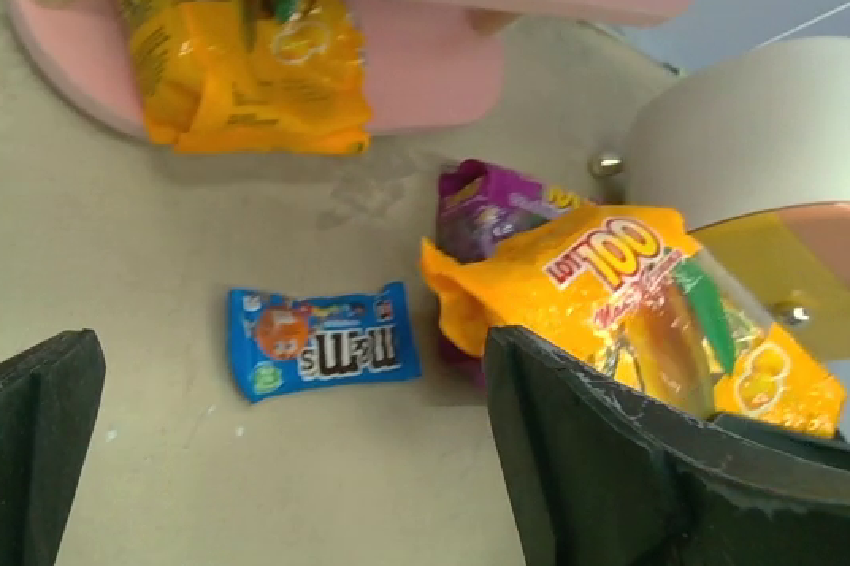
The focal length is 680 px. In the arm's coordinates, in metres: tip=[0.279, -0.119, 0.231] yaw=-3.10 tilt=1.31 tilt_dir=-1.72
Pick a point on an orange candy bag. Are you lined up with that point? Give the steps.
Orange candy bag: at (603, 279)
Going straight down, the gripper lands at: (36, 437)
Error right in the picture ≈ 0.184 m
Error up in the picture ≈ 0.062 m
Picture right, in the arm's axes = (cos(yaw), sin(yaw)) = (cos(-3.10), sin(-3.10)) = (-0.999, -0.042)
Picture up, in the arm's axes = (-sin(yaw), cos(yaw)) = (0.042, -0.999)
Move = error right * picture right + error up * picture up = 0.184 * (-0.999, -0.042) + 0.062 * (0.042, -0.999) = (-0.181, -0.070) m
New position = tip + move = (0.279, -0.119) + (-0.181, -0.070) = (0.098, -0.189) m
Length of the move = sqrt((-0.181)^2 + (-0.070)^2) = 0.194 m
Lined up (within 0.02 m)? 0.194 >= 0.02, so no
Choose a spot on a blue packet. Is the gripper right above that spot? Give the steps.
Blue packet: at (313, 343)
Going straight down, the gripper lands at: (36, 437)
Error right in the picture ≈ 0.138 m
Error up in the picture ≈ 0.060 m
Picture right, in the arm's axes = (cos(yaw), sin(yaw)) = (cos(-3.10), sin(-3.10)) = (-0.999, -0.042)
Picture up, in the arm's axes = (-sin(yaw), cos(yaw)) = (0.042, -0.999)
Move = error right * picture right + error up * picture up = 0.138 * (-0.999, -0.042) + 0.060 * (0.042, -0.999) = (-0.135, -0.066) m
New position = tip + move = (0.279, -0.119) + (-0.135, -0.066) = (0.144, -0.185) m
Length of the move = sqrt((-0.135)^2 + (-0.066)^2) = 0.150 m
Lined up (within 0.02 m)? 0.150 >= 0.02, so no
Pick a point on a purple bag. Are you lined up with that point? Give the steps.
Purple bag: at (495, 203)
Going straight down, the gripper lands at: (36, 437)
Error right in the picture ≈ 0.261 m
Error up in the picture ≈ 0.167 m
Picture right, in the arm's axes = (cos(yaw), sin(yaw)) = (cos(-3.10), sin(-3.10)) = (-0.999, -0.042)
Picture up, in the arm's axes = (-sin(yaw), cos(yaw)) = (0.042, -0.999)
Move = error right * picture right + error up * picture up = 0.261 * (-0.999, -0.042) + 0.167 * (0.042, -0.999) = (-0.254, -0.178) m
New position = tip + move = (0.279, -0.119) + (-0.254, -0.178) = (0.025, -0.297) m
Length of the move = sqrt((-0.254)^2 + (-0.178)^2) = 0.310 m
Lined up (within 0.02 m)? 0.310 >= 0.02, so no
